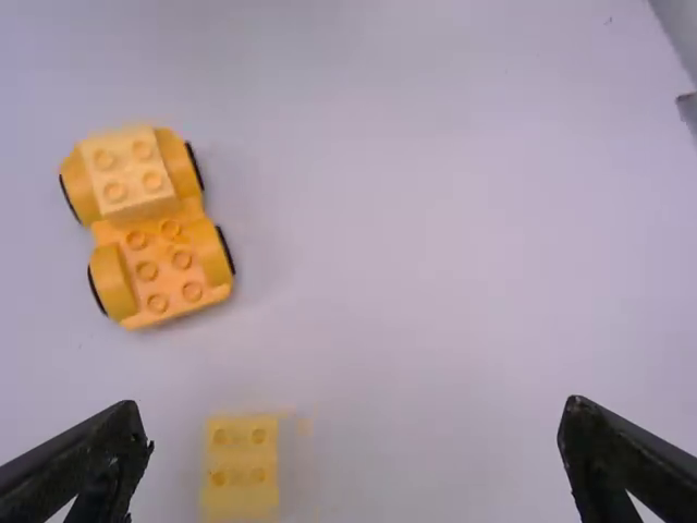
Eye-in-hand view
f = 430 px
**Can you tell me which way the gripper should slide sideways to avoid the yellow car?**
right

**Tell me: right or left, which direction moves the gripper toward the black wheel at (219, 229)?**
left

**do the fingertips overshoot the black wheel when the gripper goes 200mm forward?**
Yes.

